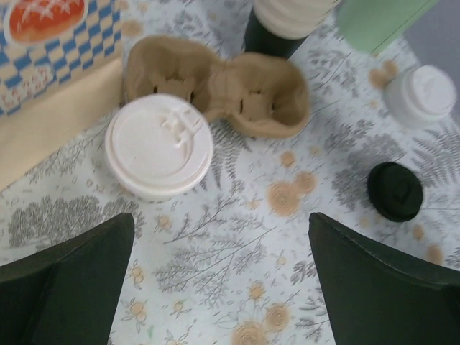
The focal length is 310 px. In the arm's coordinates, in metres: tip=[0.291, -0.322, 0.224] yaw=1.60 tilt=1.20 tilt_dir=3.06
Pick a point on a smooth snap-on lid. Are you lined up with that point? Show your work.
Smooth snap-on lid: at (394, 183)
Where the gripper would land if lowered vertically: (170, 248)
Error right in the image ~ 0.303 m
Error up in the image ~ 0.095 m
Image right, in the arm's axes = (cos(yaw), sin(yaw)) = (cos(1.60), sin(1.60)) = (-0.029, 1.000)
Image up, in the arm's axes = (-sin(yaw), cos(yaw)) = (-1.000, -0.029)
Move = error right * image right + error up * image up = 0.303 * (-0.029, 1.000) + 0.095 * (-1.000, -0.029) = (-0.104, 0.300) m
Goal = tip + move = (0.291, -0.322) + (-0.104, 0.300) = (0.187, -0.022) m
Distance to move = sqrt((-0.104)**2 + 0.300**2) = 0.318 m
Lined up (within 0.02 m)? 0.318 >= 0.02, so no
